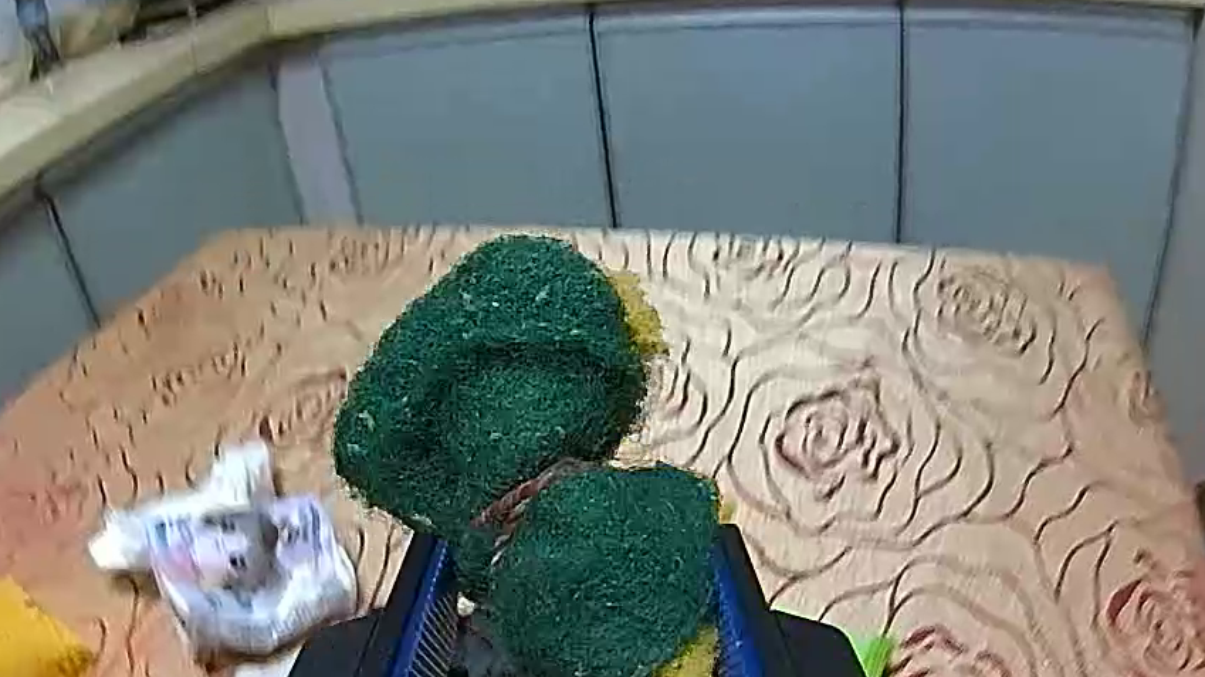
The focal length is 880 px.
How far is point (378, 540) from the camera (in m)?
0.353
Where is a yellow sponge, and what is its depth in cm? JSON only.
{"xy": [3, 637], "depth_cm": 29.5}
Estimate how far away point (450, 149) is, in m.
1.104
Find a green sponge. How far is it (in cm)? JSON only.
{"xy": [602, 574], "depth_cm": 10.1}
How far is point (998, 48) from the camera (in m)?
0.884
